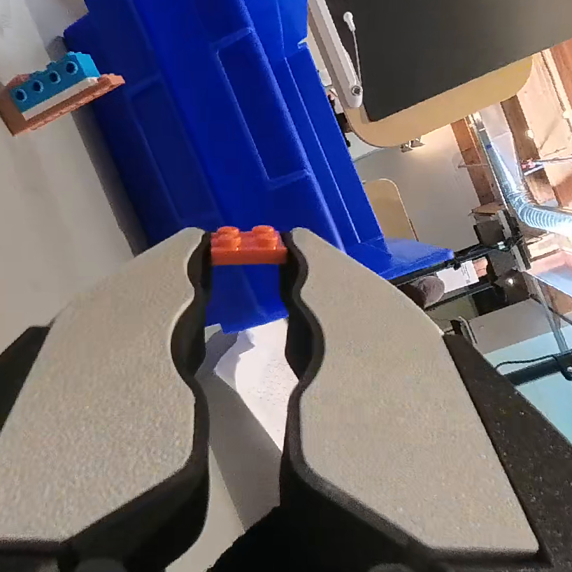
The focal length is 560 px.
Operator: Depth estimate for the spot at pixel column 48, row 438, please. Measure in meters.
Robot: 0.074 m
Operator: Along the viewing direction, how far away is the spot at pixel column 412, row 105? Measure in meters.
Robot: 0.676 m
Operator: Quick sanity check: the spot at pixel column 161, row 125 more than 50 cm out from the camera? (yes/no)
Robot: No
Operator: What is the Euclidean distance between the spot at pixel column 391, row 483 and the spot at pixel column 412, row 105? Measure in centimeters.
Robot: 66.4 cm
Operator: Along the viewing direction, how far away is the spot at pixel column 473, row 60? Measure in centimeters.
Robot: 68.3 cm
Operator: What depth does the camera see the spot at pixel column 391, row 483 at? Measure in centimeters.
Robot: 7.2 cm
